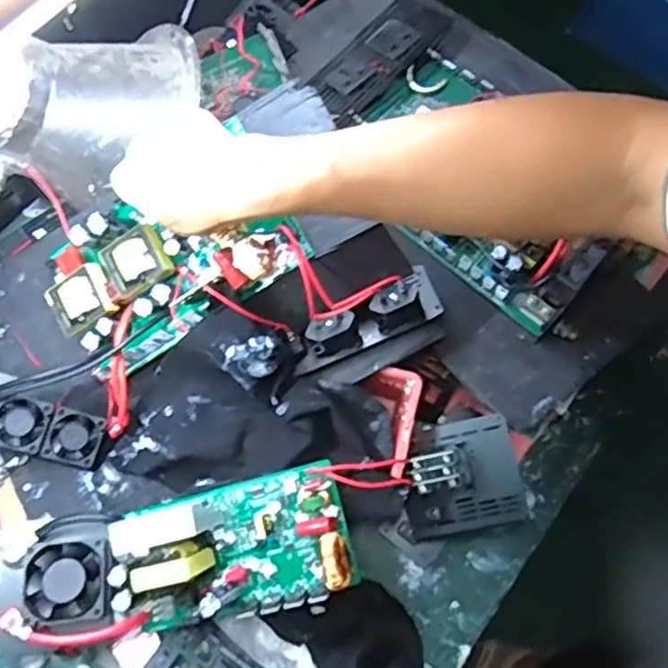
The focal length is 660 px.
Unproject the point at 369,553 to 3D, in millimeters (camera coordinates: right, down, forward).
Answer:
(31, 190, 587)

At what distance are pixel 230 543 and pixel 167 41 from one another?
45.3 cm

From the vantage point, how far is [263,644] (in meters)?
0.548

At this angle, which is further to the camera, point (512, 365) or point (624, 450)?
point (624, 450)

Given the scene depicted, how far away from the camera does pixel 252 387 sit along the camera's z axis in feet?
1.752

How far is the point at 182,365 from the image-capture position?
1.771ft

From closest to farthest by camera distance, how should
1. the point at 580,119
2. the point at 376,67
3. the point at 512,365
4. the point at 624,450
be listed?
the point at 580,119
the point at 512,365
the point at 376,67
the point at 624,450

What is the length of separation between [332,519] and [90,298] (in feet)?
0.862

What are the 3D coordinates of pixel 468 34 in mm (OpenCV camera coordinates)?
(143, -319, 682)

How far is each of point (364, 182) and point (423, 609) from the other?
1.273 feet

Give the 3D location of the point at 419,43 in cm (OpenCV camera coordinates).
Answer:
(8.8, -29.7, 65.5)

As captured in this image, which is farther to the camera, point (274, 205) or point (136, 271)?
point (136, 271)

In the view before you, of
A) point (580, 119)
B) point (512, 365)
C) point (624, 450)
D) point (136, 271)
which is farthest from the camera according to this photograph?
point (624, 450)

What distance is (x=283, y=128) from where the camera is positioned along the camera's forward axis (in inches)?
20.23

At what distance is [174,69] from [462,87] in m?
0.297

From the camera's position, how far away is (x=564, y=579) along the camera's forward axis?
0.932 meters

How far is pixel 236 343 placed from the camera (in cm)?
50.0

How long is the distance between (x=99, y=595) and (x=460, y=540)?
30.5cm

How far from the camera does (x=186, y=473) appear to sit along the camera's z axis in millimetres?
565

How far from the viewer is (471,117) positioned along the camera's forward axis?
13.70 inches

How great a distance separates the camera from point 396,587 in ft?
1.912

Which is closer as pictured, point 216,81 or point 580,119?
point 580,119

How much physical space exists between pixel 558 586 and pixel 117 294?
741 millimetres
